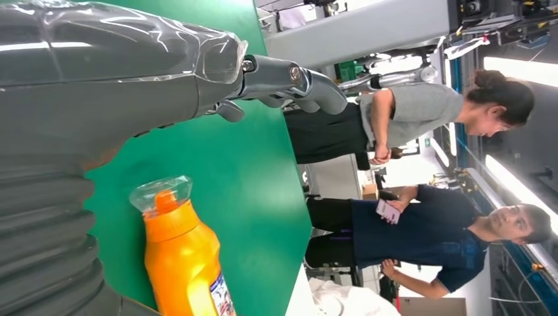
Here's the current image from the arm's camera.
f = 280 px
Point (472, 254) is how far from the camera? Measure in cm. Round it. It's about 143 centimeters away.
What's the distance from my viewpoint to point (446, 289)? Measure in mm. I'd estimate 1486 millimeters.
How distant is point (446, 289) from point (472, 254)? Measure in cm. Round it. The distance is about 24 centimeters.
